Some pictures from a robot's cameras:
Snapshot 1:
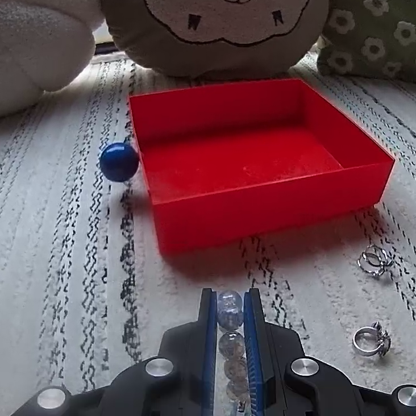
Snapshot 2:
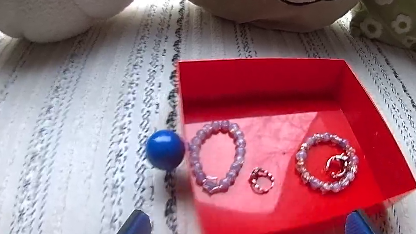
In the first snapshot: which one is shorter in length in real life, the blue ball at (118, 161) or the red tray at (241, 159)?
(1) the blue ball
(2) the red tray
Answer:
1
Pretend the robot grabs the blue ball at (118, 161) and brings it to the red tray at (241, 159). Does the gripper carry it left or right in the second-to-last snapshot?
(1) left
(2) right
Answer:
2
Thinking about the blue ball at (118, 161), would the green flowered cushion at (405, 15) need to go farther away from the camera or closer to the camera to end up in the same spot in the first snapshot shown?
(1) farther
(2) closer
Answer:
2
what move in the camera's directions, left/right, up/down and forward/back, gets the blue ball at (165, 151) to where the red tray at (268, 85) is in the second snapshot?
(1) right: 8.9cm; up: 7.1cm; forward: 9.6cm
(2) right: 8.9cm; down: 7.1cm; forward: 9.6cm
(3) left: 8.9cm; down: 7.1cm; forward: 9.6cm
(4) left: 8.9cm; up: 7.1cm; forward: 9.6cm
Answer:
1
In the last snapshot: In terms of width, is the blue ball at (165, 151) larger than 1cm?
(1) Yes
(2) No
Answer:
1
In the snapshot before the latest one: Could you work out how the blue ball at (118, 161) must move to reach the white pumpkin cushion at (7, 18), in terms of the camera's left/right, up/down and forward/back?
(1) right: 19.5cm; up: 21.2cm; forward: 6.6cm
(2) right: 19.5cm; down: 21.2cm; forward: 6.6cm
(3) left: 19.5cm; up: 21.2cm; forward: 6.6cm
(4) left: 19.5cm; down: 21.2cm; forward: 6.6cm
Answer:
3
